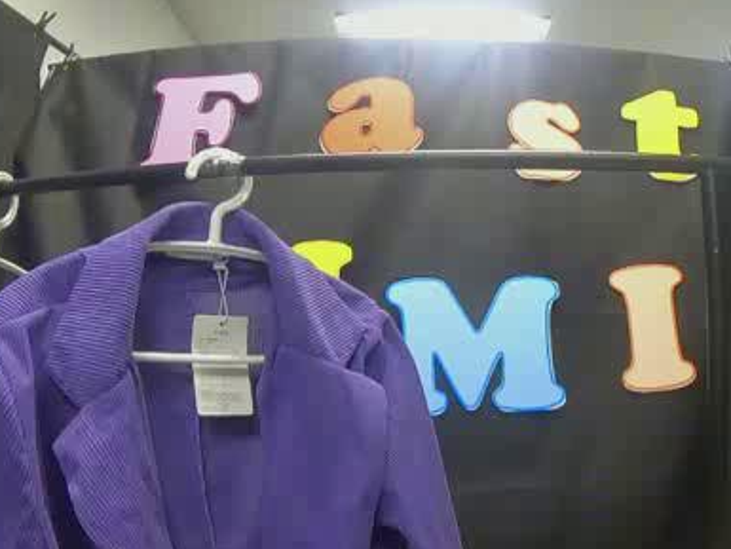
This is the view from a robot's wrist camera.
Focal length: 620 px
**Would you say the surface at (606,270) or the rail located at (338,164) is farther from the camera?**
The surface at (606,270).

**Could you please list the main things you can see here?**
A purple jacket with a tag on a white hanger, a dark clothes rail, colourful cut-out letters on a black backdrop, and a ceiling light.

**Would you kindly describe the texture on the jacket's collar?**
Fine ridges, like corduroy

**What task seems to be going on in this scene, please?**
Handling clothes on a rack

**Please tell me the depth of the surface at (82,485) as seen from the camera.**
About 0.349m.

